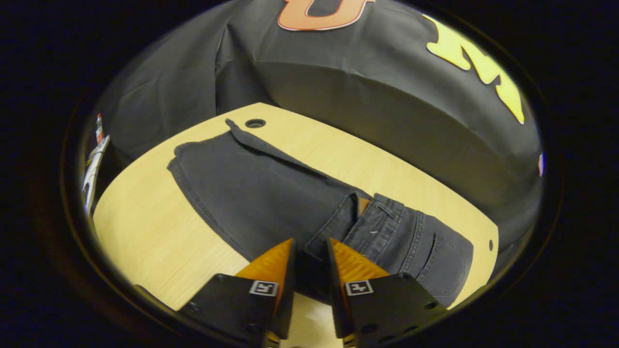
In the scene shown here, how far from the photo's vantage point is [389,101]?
0.29 meters

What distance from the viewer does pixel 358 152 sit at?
335mm

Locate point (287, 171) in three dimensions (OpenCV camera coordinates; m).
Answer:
(-0.035, -0.011, 0.233)

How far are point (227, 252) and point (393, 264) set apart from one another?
0.634 feet

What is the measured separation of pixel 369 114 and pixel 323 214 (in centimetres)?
30.2

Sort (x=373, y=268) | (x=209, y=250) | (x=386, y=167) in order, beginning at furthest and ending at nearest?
(x=386, y=167) → (x=209, y=250) → (x=373, y=268)

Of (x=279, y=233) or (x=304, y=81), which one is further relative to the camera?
(x=304, y=81)

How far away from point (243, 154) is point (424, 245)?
0.33 meters

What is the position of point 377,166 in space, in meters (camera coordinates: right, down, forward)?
(0.144, -0.027, 0.310)

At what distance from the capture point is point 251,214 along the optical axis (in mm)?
176

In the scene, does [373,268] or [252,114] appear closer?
[373,268]

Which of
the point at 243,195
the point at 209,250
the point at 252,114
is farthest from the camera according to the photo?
the point at 252,114

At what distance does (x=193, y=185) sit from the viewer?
0.18 meters

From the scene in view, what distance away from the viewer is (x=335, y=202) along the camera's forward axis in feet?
0.67

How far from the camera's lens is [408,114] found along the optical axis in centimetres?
28.1

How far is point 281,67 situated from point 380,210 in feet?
1.58

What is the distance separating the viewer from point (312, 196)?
0.21 metres

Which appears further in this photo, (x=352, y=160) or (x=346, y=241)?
(x=352, y=160)

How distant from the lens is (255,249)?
14.7 centimetres

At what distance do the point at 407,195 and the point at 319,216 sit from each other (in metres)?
0.20

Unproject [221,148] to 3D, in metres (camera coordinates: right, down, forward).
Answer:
(-0.164, -0.062, 0.248)

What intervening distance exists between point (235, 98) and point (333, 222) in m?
0.61

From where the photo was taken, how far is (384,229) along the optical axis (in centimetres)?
17.1
